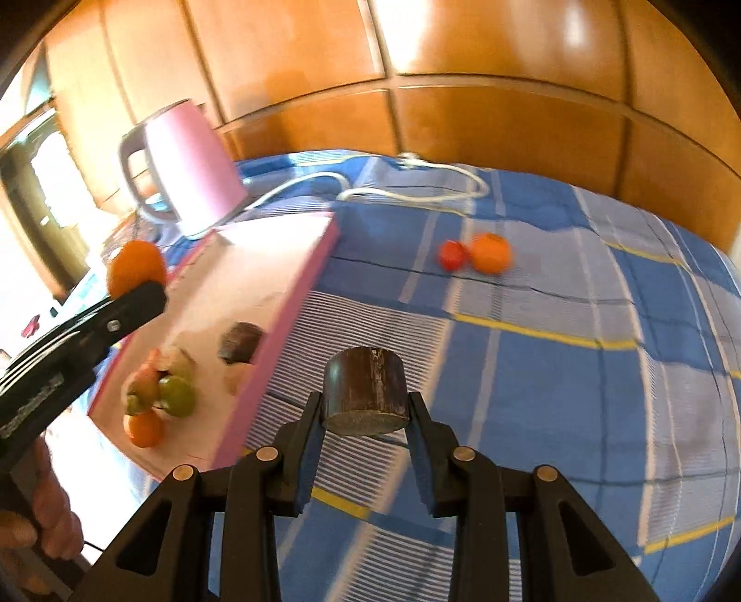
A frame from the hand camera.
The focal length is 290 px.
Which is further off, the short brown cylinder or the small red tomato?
Given the short brown cylinder and the small red tomato, the farther one from the lens is the small red tomato.

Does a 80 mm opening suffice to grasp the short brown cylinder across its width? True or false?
True.

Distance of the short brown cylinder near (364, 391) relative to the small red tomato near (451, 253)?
Measured point to point, the small red tomato near (451, 253) and the short brown cylinder near (364, 391) are 179 mm apart.

